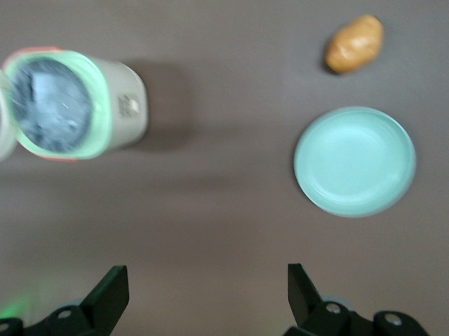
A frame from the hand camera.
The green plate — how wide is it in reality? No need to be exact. 20cm
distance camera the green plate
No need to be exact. 49cm
